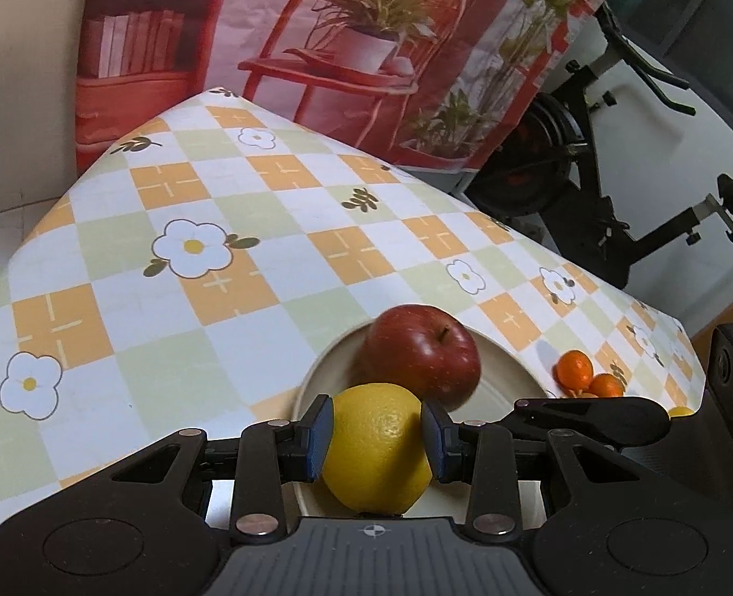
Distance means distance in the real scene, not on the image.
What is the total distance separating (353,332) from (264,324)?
5.7 centimetres

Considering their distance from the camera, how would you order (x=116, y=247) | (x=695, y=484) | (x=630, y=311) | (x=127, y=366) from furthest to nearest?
1. (x=630, y=311)
2. (x=116, y=247)
3. (x=127, y=366)
4. (x=695, y=484)

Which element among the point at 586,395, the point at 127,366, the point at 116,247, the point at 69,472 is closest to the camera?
the point at 69,472

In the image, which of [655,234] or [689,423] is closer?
[689,423]

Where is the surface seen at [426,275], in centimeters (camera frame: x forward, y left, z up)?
(34.4, -5.2, 1.9)

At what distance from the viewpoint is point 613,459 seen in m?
0.075

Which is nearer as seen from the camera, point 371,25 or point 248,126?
point 248,126

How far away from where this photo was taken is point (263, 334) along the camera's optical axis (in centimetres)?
23.8

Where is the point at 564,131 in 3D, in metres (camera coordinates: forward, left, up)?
(1.165, -0.666, 0.570)

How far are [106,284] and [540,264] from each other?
0.450 m

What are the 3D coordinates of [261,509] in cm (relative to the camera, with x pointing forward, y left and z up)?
(6.5, 2.0, -3.9)

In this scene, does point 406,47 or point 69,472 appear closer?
point 69,472

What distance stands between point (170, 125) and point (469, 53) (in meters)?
0.820

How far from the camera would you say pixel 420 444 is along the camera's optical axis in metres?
0.146

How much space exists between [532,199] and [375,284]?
1.242m

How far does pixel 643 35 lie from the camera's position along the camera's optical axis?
3.653 ft

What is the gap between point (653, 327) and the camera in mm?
521

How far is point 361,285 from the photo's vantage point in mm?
301

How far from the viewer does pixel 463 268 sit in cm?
37.5

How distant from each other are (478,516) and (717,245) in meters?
1.645

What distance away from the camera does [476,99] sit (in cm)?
101.5

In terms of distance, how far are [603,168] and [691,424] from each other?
1.538m

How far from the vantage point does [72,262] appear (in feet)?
0.677
